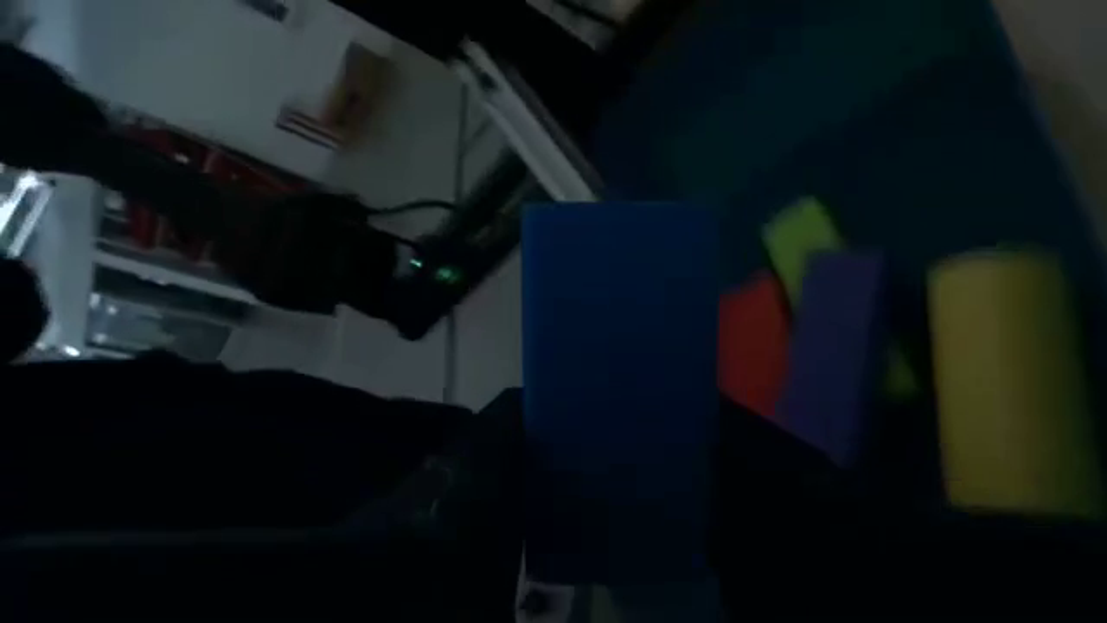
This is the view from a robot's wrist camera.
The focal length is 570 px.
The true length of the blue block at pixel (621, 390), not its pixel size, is 5.9 cm.
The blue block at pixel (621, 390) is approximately 3.0 cm in width.
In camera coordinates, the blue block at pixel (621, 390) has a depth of 8.6 cm.
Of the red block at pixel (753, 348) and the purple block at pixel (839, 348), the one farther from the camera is the red block.
